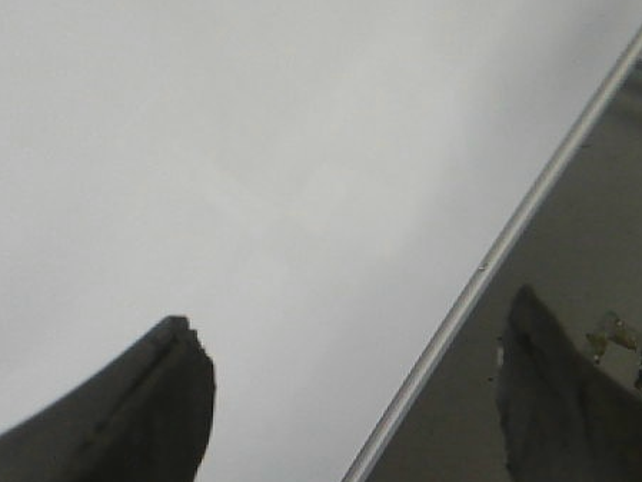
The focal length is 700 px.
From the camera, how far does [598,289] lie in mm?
1143

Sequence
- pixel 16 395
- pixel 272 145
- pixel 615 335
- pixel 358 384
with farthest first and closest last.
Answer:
pixel 615 335 → pixel 358 384 → pixel 272 145 → pixel 16 395

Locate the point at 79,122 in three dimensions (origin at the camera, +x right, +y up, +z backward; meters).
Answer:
(-0.109, 0.054, -0.323)

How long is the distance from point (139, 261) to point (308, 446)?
0.167 meters

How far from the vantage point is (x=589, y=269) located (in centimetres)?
115.8

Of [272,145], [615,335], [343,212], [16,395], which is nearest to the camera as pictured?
[16,395]

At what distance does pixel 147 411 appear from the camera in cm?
9.3

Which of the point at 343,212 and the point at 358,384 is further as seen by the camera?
the point at 358,384

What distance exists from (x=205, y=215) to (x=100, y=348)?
82 millimetres

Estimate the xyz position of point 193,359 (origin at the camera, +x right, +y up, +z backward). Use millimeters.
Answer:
(-19, -18, -110)

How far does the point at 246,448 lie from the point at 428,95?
23.7 centimetres

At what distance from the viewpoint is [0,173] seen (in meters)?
0.310

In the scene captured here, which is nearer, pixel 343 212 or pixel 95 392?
pixel 95 392

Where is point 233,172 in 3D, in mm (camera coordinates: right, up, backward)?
(-46, 36, -371)

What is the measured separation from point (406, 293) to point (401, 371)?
0.054 metres

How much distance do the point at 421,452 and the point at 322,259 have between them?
31.20 inches

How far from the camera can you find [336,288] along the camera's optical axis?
427 millimetres

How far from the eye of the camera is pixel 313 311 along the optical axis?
42.1cm

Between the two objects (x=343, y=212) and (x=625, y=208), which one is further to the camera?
(x=625, y=208)

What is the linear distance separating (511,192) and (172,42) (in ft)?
0.867

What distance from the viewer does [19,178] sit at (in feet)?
1.031

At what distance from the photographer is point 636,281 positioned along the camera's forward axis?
1132mm

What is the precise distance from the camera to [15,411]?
33.7cm
